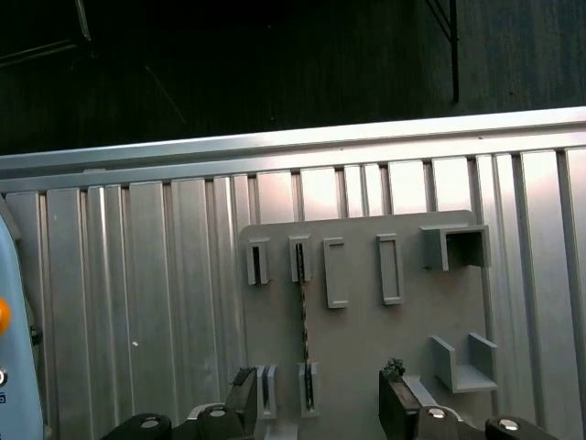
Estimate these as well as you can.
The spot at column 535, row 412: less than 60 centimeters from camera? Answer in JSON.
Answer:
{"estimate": true}
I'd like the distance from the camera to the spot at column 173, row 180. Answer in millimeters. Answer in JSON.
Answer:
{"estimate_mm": 332}
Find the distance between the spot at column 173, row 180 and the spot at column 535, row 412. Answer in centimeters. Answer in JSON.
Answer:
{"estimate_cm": 38.2}
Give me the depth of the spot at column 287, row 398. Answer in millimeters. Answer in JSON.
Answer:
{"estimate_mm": 317}
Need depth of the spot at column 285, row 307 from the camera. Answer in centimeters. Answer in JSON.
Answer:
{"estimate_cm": 32.0}
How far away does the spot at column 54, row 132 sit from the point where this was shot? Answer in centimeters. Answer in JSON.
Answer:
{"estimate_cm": 119.2}
